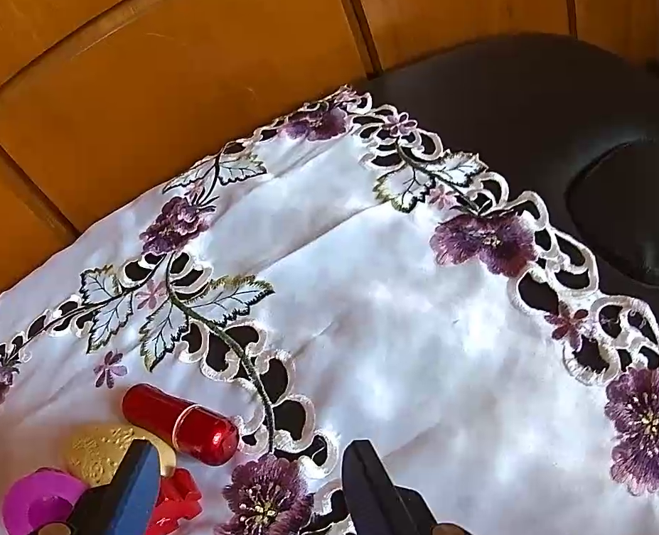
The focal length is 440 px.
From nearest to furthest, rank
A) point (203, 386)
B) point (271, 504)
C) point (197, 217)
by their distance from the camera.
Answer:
point (271, 504)
point (203, 386)
point (197, 217)

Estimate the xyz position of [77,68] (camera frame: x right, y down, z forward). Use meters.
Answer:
(-0.217, -0.194, 0.323)

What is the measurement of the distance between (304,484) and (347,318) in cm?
9.1

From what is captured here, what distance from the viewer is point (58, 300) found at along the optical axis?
316mm

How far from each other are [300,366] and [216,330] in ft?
0.202

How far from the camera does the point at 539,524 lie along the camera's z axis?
0.468ft

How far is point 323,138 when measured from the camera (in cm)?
35.0

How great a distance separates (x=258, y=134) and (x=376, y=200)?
0.500ft

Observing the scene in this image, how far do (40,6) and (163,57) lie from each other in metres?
0.129

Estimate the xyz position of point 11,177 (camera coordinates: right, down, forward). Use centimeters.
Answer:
(-30.8, -10.3, 34.6)

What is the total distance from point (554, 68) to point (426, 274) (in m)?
0.291

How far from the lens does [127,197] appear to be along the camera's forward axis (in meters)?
0.427

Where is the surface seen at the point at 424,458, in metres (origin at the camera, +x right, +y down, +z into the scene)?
(0.044, 0.082, 0.177)

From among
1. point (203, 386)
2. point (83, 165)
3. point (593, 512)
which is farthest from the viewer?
point (83, 165)

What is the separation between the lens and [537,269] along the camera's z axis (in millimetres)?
224

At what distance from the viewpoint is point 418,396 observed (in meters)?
0.197

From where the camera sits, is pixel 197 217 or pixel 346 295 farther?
pixel 197 217

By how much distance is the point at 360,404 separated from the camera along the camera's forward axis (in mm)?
201

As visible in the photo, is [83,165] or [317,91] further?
[317,91]

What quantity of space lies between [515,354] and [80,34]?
0.411m

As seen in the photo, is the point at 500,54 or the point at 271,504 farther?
the point at 500,54

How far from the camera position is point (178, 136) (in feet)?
1.361

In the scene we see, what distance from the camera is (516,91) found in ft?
1.121
